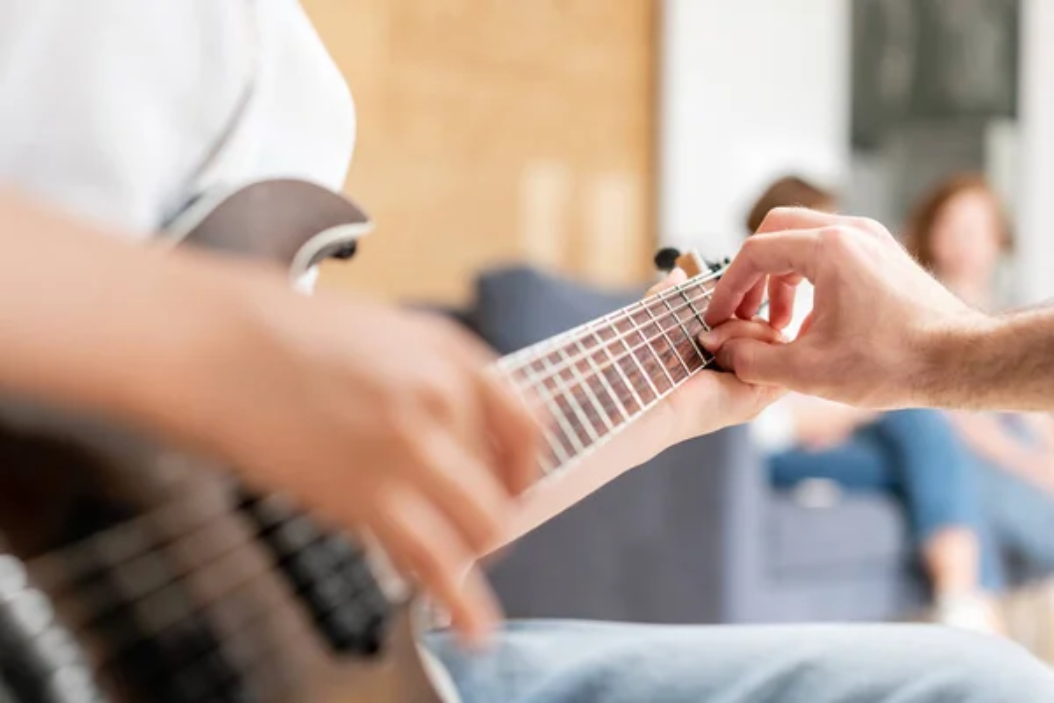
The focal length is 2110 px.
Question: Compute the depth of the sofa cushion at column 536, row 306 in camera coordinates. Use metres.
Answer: roughly 4.15 metres

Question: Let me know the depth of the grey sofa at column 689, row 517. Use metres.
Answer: roughly 4.22 metres

